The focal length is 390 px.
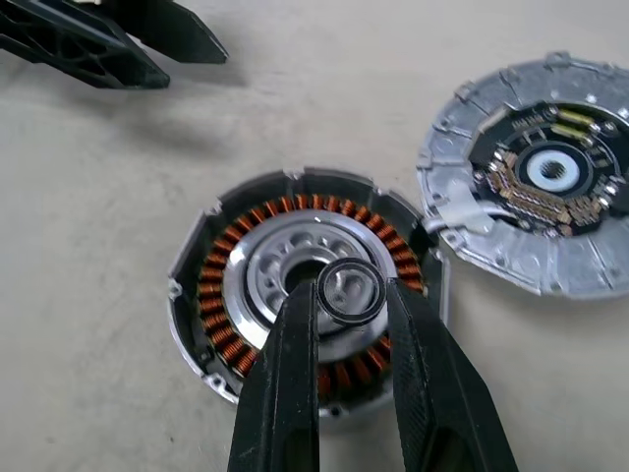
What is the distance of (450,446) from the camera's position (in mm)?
62

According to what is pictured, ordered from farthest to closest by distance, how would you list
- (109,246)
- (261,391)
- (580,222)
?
(109,246)
(580,222)
(261,391)

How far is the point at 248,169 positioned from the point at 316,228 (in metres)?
0.07

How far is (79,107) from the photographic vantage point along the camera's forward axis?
0.23 m

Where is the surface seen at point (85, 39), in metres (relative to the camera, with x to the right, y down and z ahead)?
(-0.092, -0.080, 0.157)

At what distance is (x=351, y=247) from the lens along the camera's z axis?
0.14 m

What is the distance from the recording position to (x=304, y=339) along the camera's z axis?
76mm

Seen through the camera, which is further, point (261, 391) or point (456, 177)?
point (456, 177)

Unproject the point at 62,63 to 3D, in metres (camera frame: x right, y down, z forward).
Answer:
(-0.108, -0.075, 0.168)

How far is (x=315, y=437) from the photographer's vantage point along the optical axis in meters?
0.06

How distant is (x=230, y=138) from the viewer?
206mm

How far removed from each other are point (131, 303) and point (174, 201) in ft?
0.17

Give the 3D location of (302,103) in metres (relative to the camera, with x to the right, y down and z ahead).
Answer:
(-0.004, -0.074, 0.220)

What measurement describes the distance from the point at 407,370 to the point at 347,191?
9.2cm

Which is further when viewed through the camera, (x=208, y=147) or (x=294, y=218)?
(x=208, y=147)

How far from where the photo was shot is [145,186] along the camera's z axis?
0.628ft

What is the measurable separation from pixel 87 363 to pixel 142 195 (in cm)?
8.1

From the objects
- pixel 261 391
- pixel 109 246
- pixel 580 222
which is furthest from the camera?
pixel 109 246

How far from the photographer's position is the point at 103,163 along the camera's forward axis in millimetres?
202

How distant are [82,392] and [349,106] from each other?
0.18 m

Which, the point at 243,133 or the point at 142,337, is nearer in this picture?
the point at 142,337

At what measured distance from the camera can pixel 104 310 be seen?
0.15 meters

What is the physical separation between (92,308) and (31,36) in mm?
116
